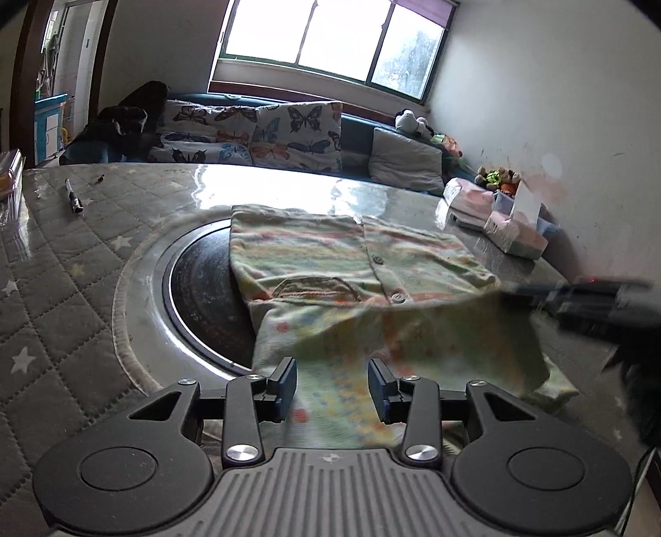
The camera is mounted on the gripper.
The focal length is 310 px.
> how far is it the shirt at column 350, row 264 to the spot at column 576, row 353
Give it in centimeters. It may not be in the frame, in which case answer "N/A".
33.6
